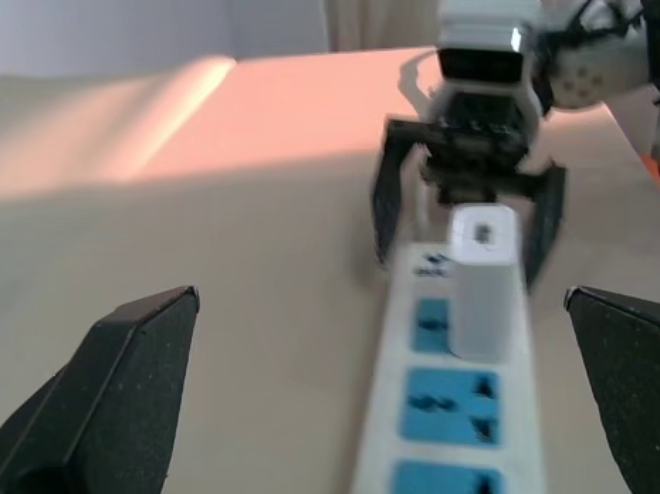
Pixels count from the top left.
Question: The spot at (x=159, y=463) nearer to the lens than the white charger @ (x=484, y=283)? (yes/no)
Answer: Yes

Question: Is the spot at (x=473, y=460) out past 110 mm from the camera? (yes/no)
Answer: Yes

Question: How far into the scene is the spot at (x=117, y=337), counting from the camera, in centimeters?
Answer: I'd say 7.4 cm.

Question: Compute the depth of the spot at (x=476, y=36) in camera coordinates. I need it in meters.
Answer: Approximately 0.277 m.

